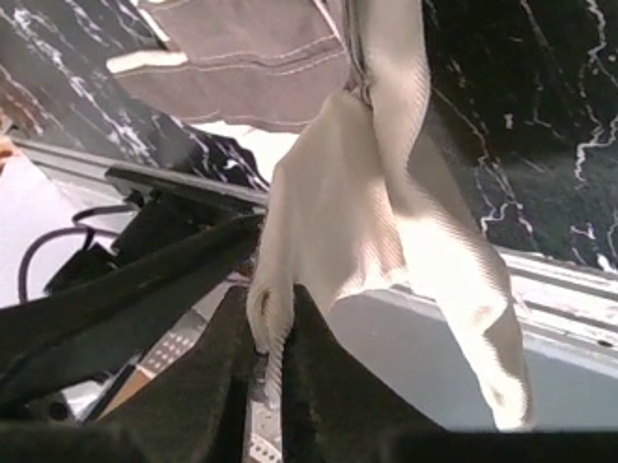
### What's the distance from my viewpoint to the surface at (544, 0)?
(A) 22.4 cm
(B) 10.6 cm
A

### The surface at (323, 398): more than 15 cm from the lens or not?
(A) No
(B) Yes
A

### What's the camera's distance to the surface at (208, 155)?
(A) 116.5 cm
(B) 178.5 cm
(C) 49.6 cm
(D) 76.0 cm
C

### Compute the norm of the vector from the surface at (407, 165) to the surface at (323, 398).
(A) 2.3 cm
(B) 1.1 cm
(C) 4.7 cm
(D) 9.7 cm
D

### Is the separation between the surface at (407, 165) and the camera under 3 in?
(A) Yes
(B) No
B

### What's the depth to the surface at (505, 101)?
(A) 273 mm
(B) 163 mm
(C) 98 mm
A

